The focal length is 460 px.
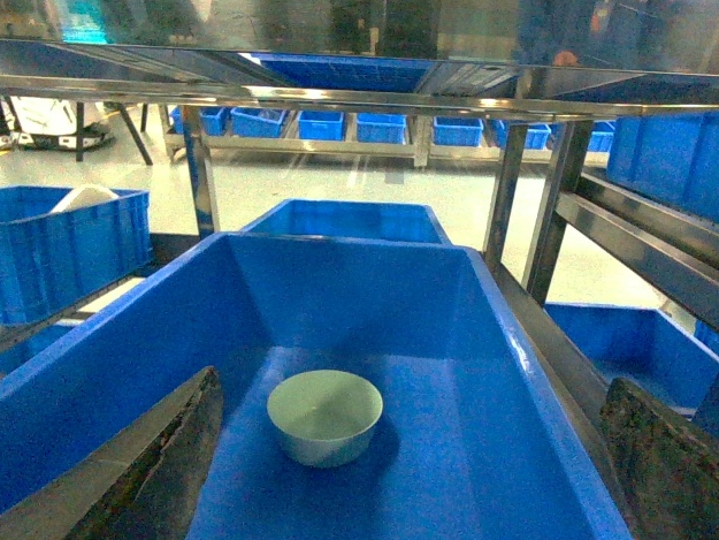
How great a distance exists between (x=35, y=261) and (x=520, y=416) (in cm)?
76.6

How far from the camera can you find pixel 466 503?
0.422 m

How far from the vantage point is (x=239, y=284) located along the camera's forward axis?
65.7 centimetres

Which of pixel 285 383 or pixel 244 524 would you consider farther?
pixel 285 383

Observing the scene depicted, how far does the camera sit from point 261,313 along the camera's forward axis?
67.0cm

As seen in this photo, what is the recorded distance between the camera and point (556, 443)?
26.1 centimetres

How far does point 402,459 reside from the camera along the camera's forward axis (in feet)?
1.555

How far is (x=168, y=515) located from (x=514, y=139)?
99.2cm

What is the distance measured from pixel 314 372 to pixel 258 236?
0.707 feet

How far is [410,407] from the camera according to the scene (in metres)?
0.559

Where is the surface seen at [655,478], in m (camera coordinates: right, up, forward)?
(0.055, -0.038, 0.082)

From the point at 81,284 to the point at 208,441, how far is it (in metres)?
0.907

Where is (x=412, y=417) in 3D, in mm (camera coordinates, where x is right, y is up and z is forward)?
(63, -176, 542)

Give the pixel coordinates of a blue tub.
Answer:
(477, 342)

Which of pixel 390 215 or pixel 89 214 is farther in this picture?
pixel 390 215

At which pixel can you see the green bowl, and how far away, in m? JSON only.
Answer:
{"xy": [326, 416], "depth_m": 0.529}

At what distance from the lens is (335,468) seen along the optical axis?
45.8cm

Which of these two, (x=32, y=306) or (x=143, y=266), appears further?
(x=143, y=266)

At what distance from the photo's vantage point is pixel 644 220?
2.325 ft
